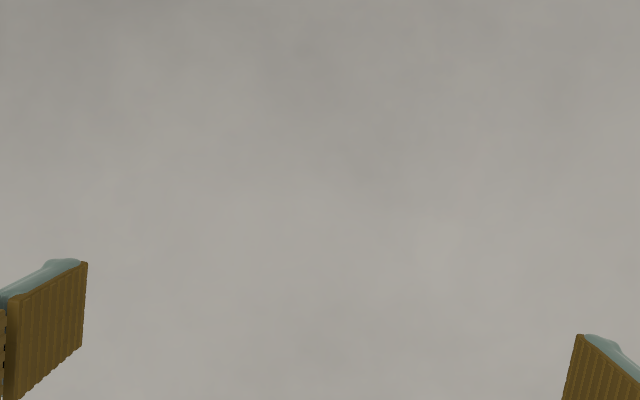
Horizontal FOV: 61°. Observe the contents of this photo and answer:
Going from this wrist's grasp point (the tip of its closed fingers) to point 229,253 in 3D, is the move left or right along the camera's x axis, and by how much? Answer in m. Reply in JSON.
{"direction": "left", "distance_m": 0.052}

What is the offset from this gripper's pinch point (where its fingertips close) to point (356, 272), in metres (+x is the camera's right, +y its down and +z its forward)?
(0.018, -0.010, 0.105)

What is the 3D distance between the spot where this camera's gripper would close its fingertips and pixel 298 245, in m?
0.11

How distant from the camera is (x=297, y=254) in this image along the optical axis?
11.92 inches

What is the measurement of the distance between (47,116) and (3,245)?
7.8cm

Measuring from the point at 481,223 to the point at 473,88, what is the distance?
7.2 centimetres

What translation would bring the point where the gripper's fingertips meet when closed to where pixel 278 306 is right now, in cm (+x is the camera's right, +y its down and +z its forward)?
(-2.6, 1.0, 10.9)

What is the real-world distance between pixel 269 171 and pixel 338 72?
0.06 meters

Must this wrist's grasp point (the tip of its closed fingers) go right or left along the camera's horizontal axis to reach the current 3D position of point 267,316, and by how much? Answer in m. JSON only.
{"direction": "left", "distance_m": 0.032}

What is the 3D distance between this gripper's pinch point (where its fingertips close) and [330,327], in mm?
112

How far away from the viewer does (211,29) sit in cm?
28.4

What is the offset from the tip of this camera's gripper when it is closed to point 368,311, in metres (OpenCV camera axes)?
(0.025, 0.012, 0.108)

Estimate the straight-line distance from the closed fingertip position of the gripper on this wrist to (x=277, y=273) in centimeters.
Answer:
10.9

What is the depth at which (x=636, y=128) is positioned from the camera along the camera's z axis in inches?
11.31

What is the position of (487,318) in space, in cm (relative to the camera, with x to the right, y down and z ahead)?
(9.4, 6.6, 30.6)

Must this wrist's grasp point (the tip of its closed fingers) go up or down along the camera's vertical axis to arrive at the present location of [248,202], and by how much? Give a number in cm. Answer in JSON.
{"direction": "up", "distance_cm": 4.9}

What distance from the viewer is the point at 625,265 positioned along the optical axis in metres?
0.30

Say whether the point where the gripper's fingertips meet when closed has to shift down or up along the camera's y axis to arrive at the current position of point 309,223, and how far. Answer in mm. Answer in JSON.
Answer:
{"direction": "up", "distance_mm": 37}

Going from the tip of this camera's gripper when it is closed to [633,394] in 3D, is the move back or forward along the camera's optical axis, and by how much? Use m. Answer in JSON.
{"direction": "back", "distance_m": 0.041}

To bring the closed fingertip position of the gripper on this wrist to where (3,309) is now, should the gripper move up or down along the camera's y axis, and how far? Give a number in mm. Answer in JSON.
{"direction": "up", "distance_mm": 21}
